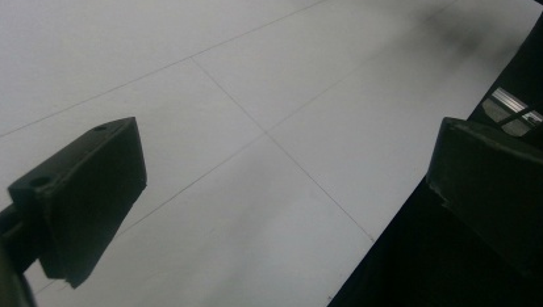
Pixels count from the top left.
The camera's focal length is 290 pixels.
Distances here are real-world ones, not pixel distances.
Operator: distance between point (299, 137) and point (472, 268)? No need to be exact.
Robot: 16 centimetres
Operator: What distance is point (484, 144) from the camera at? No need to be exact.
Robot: 7 centimetres
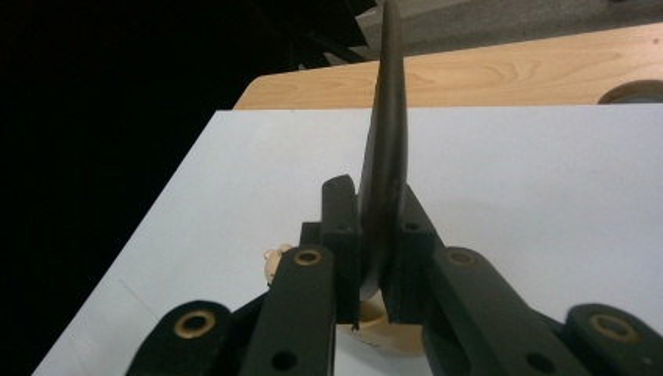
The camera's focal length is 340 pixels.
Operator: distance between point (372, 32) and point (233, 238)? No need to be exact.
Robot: 152 centimetres
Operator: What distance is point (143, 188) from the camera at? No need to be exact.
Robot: 103 centimetres
